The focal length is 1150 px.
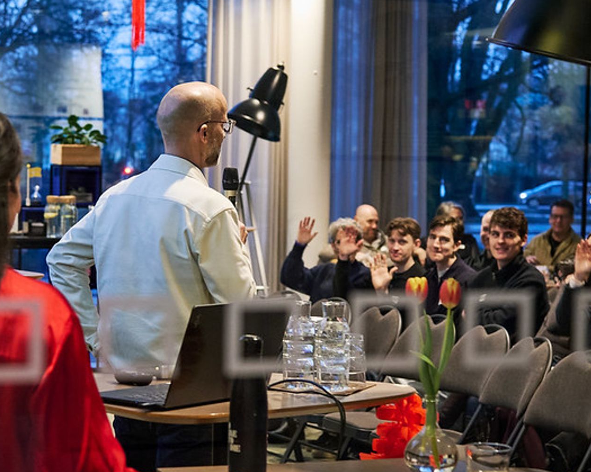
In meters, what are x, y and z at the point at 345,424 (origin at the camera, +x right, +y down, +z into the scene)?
(0.16, 0.62, 3.79)

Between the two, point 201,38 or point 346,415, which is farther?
point 346,415

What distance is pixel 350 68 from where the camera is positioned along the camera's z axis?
13.1ft

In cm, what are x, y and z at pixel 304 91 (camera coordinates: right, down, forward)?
(3, -46, 369)

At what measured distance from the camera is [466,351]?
4379 millimetres

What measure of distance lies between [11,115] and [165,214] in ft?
1.63

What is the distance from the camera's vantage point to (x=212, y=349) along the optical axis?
2.86 metres

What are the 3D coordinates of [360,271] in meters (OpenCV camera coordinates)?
(0.23, 0.13, 4.15)

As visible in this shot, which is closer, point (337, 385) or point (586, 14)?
point (586, 14)

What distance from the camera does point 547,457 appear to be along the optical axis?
13.6 feet

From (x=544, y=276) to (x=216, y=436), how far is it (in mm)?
1798

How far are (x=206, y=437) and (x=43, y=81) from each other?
1.11 metres

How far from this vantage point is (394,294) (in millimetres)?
4324

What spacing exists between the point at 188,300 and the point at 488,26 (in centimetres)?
170

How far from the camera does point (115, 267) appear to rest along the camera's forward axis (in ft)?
10.5

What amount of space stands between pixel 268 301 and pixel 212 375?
0.70 m

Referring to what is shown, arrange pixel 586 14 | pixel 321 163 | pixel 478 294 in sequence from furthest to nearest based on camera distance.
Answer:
pixel 478 294 > pixel 321 163 > pixel 586 14

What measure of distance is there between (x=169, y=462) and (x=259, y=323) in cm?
50

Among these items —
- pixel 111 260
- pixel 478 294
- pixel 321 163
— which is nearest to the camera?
pixel 111 260

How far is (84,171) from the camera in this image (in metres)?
3.17

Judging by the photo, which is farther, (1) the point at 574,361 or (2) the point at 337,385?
(1) the point at 574,361

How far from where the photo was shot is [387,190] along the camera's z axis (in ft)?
13.5

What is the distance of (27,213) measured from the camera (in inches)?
118
